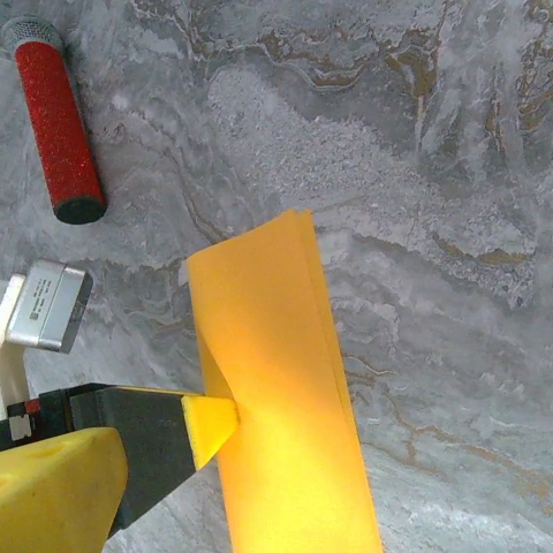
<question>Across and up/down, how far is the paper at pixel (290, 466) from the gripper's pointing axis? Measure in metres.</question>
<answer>It's 0.026m left and 0.112m down.</answer>
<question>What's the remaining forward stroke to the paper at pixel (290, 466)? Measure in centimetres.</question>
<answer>Close to 9.6cm.</answer>
